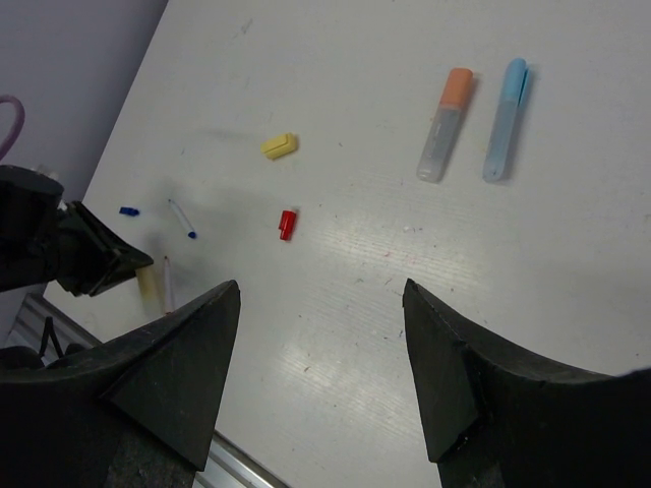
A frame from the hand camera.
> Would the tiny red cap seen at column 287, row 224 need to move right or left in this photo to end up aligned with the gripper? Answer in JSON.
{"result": "right"}
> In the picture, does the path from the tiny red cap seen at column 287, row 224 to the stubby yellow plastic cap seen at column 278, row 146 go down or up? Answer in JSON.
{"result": "up"}
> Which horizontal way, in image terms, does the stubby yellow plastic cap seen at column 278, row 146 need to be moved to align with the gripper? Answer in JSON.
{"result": "right"}
